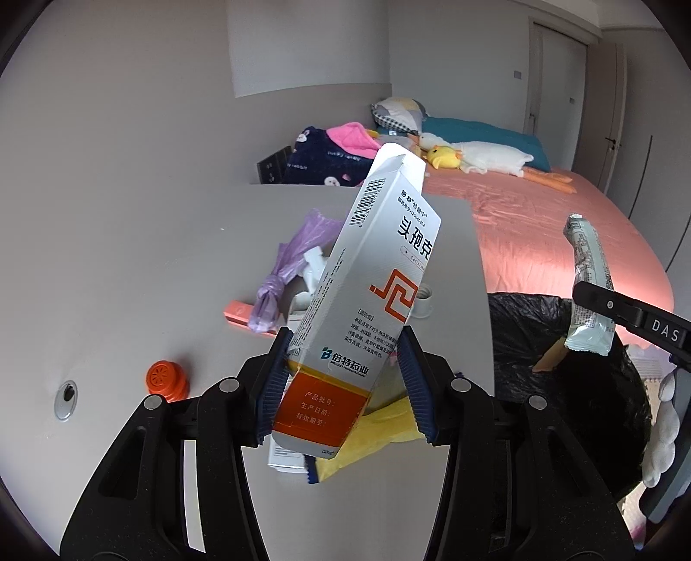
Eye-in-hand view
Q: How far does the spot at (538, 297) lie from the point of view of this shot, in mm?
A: ~384 mm.
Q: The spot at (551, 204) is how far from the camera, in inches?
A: ~42.4 in.
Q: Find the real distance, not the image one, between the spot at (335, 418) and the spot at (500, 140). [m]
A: ~2.003 m.
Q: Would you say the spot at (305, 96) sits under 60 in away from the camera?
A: Yes.
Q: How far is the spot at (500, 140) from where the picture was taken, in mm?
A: ~1459 mm.
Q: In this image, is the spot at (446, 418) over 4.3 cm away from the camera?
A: Yes.
